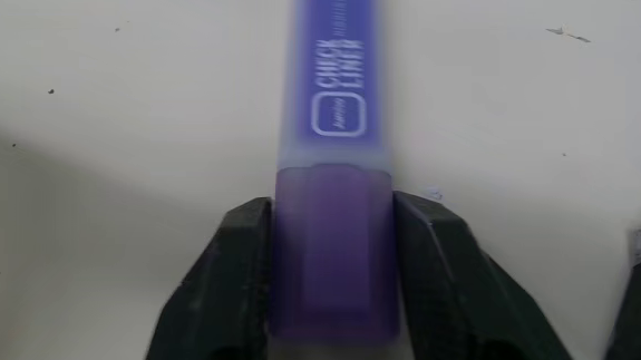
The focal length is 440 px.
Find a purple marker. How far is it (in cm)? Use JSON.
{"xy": [333, 286], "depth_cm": 8.3}
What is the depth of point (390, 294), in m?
0.085
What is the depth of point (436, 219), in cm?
7.6
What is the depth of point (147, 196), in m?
0.110
